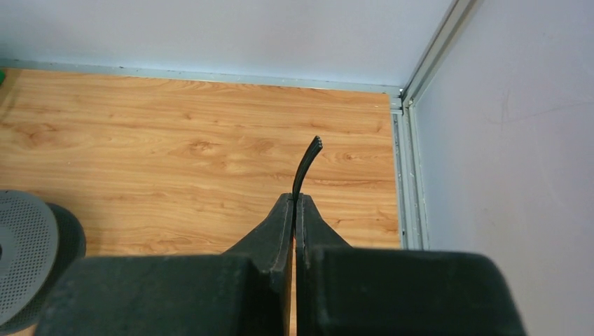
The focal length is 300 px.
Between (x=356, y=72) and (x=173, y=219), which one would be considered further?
(x=356, y=72)

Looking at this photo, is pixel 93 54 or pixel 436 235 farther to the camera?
pixel 93 54

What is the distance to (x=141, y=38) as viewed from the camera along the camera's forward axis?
1.858ft

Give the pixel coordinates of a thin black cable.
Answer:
[306, 164]

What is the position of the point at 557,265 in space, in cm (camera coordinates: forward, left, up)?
(28.2, -25.0, -9.4)

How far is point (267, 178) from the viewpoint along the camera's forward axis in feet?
1.764

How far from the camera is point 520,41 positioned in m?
0.348

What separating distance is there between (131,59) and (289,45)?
332 mm

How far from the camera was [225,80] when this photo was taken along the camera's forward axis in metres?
0.624

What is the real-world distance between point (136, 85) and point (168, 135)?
0.145 meters

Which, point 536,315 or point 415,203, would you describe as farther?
point 415,203

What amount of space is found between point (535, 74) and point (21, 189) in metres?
0.772

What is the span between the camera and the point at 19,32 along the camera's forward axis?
0.573 metres

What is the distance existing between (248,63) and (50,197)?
1.409ft

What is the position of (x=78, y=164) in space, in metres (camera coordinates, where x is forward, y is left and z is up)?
(0.537, 0.390, 0.003)

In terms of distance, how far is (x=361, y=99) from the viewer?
24.18 inches

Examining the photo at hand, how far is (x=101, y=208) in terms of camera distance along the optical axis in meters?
0.506

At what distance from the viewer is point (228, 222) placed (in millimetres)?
504
